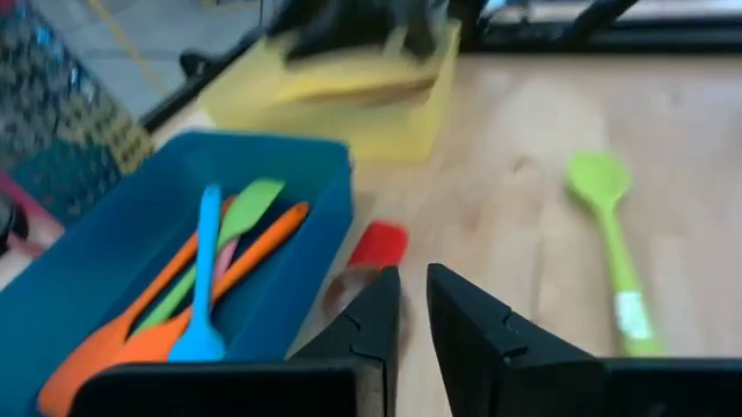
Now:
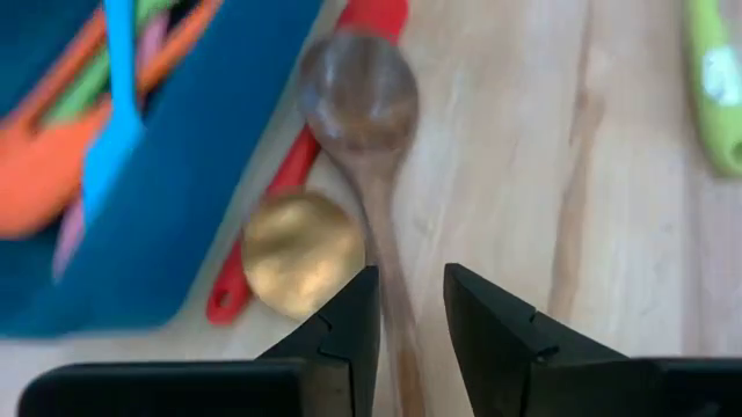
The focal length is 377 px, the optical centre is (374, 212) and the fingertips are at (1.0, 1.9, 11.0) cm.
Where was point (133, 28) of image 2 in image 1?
[214, 250]
